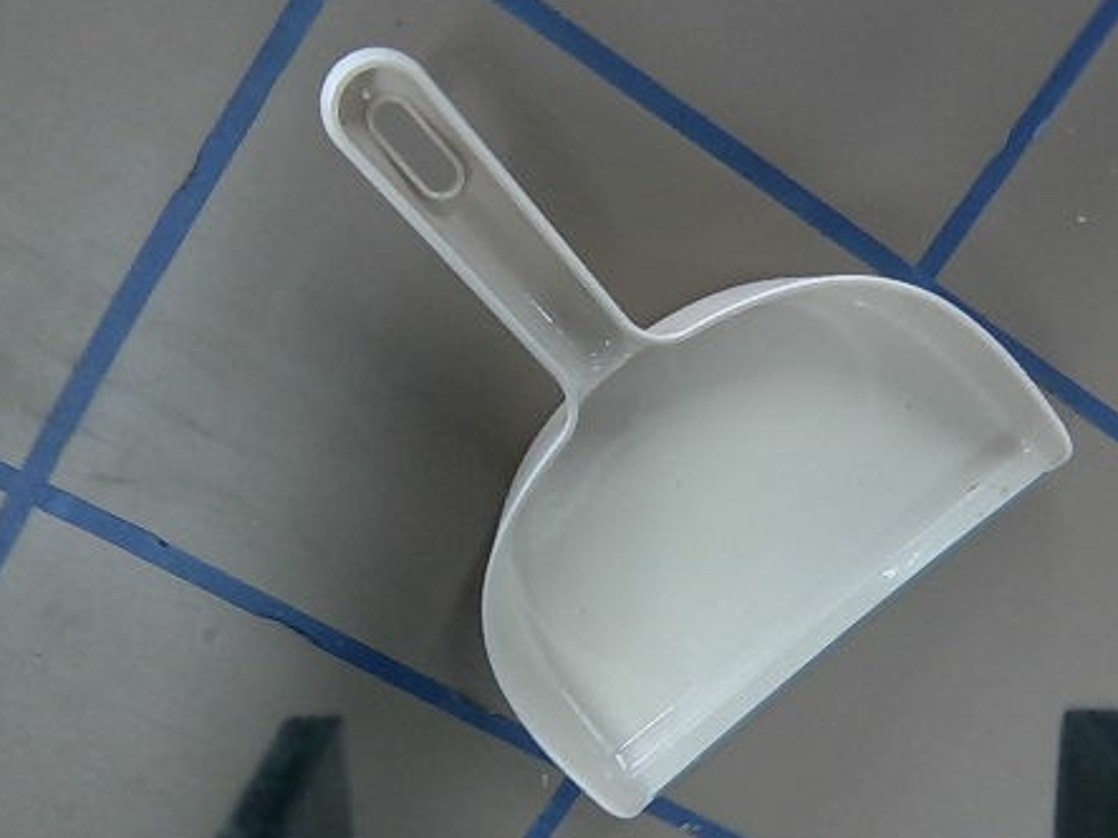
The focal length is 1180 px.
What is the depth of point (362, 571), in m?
0.437
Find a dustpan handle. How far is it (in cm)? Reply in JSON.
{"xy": [389, 117], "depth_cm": 39.5}
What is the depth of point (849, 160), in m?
0.422
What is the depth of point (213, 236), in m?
0.398
